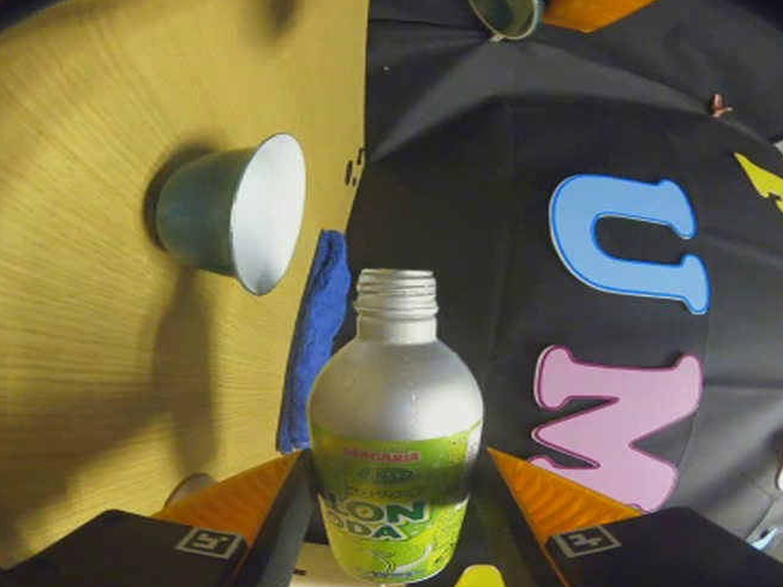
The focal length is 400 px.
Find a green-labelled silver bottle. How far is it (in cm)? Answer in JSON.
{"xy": [395, 438], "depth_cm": 11.3}
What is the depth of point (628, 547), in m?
0.065
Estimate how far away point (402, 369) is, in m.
0.119
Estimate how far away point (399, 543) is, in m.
0.127
